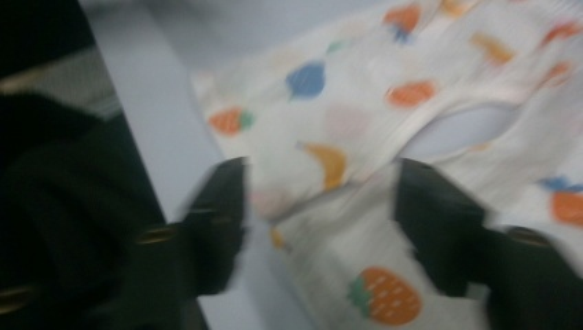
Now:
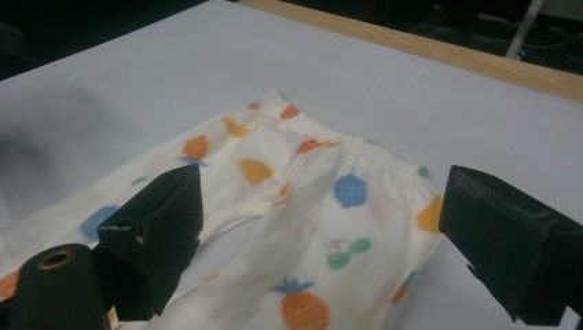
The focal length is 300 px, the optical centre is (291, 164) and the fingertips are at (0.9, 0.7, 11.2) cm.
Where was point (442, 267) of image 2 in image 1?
out of view
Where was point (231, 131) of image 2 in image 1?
[444, 6]
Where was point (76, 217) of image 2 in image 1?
[276, 73]
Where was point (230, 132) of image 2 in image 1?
[442, 7]
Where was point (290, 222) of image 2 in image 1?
[560, 109]
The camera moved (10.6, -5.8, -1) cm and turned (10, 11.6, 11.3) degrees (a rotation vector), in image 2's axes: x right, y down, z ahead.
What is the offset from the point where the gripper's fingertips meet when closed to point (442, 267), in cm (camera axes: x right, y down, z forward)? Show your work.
Same point in image 1: out of view, so can't triangulate
Depth by eye ≈ 19.2 cm
Right of the camera = (x - centre x) · depth / focal length = (442 - 291) · 19.2 / 300 = 9.7 cm
Down from the camera = (y - centre y) · depth / focal length = (267 - 164) · 19.2 / 300 = 6.6 cm
Offset = (right, down, depth) - fingertips = (9.7, 6.6, 19.2) - (0.9, 0.7, 11.2) = (8.8, 5.9, 8.0) cm
Would closing now pinch that exact spot? no
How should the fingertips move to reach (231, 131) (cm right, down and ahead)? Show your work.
Same point in image 1: (444, 6)
Lens distortion: small
Corrected for the turn = (444, 6) rotated by (-10, -11.6, -11.3) degrees = (342, 58)
Parallax in x = 342 - 231 = 111 px
Pixels from centre = 342 - 291 = 51 px
Depth = (focal length · move right - pixels from centre · move ahead) / parallax = (300 · 10.6 - 51 · (-1)) / 111 = (3180 - (-51)) / 111 = 3231 / 111 = 29.1 cm
Right of the camera = (x - centre x) · depth / focal length = (231 - 291) · 29.1 / 300 = -5.8 cm
Down from the camera = (y - centre y) · depth / focal length = (131 - 164) · 29.1 / 300 = -3.2 cm
Offset = (right, down, depth) - fingertips = (-5.8, -3.2, 29.1) - (0.9, 0.7, 11.2) = (-6.7, -3.9, 17.9) cm
Would closing now pinch that exact spot? no
